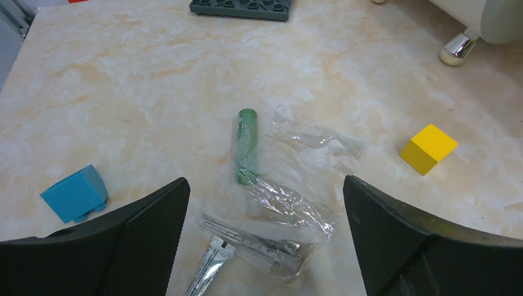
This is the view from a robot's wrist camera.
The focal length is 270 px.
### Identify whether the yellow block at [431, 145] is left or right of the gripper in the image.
Right.

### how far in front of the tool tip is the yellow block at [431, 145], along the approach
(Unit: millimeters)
Approximately 48 mm.

